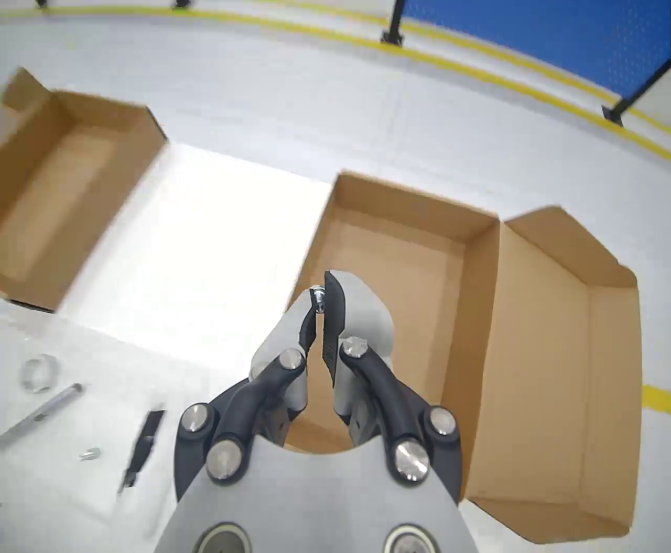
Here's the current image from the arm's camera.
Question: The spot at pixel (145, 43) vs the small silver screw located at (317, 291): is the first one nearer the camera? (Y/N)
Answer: N

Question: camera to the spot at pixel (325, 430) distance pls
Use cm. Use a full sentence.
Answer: Relative to the camera, the spot at pixel (325, 430) sits at a depth of 29.2 cm.

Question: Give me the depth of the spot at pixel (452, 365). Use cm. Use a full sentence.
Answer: In camera coordinates, the spot at pixel (452, 365) has a depth of 30.4 cm.

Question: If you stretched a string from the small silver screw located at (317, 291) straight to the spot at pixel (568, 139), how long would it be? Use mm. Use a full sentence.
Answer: In the real scene, the small silver screw located at (317, 291) and the spot at pixel (568, 139) are separated by 2226 mm, point to point.

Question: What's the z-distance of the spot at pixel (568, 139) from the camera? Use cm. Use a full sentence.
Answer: Along the camera's viewing axis, the spot at pixel (568, 139) is 140.2 cm out.

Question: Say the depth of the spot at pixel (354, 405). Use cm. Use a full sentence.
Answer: From the lens, the spot at pixel (354, 405) is about 9.0 cm away.

